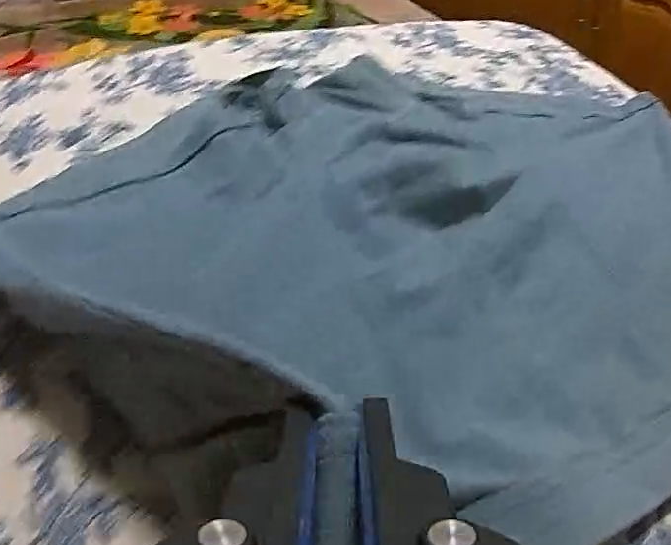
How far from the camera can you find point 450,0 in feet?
6.120

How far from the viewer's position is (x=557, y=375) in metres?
0.220

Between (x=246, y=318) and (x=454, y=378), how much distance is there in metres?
0.081

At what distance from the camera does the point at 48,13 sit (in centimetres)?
118.1

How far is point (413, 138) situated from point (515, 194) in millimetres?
72

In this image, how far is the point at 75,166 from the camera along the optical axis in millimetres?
297

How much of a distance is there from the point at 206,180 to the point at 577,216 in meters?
0.188

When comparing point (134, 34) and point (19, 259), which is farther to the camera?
point (134, 34)

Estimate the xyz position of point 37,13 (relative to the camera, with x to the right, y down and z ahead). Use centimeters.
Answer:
(-68.7, -59.3, 117.8)

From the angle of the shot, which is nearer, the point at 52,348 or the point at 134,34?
the point at 52,348

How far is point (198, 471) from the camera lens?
0.170 m

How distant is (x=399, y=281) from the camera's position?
0.246 meters

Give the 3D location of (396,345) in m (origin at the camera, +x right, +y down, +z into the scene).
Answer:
(0.023, 0.027, 0.224)

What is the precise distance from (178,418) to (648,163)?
31.8cm

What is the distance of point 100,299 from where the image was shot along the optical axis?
8.93 inches

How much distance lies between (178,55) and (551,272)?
0.984 ft

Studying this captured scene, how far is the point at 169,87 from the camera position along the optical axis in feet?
1.212

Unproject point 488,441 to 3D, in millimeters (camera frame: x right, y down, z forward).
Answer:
(52, 58, 196)

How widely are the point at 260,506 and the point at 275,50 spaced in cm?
38.8

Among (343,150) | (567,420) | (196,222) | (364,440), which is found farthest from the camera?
(343,150)

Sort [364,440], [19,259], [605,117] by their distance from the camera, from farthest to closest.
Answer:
[605,117] → [19,259] → [364,440]

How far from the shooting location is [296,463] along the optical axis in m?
0.099
